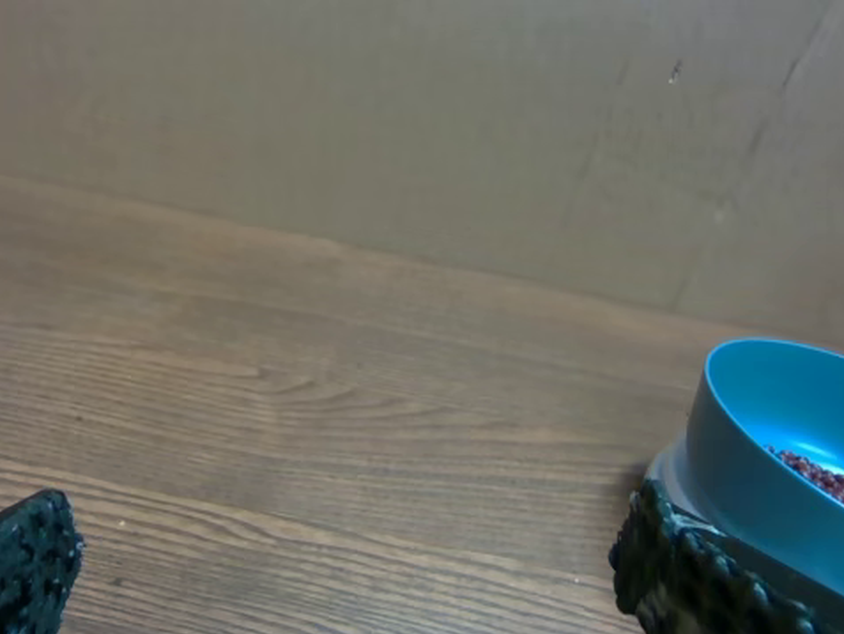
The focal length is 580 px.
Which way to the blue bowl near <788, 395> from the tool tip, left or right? right
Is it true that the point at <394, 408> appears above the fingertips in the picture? yes
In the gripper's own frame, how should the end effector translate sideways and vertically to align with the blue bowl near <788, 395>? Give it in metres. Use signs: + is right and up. 0.268, -0.126
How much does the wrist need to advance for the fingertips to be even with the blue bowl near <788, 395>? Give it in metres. 0.228
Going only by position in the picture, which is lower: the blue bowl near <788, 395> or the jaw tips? the jaw tips
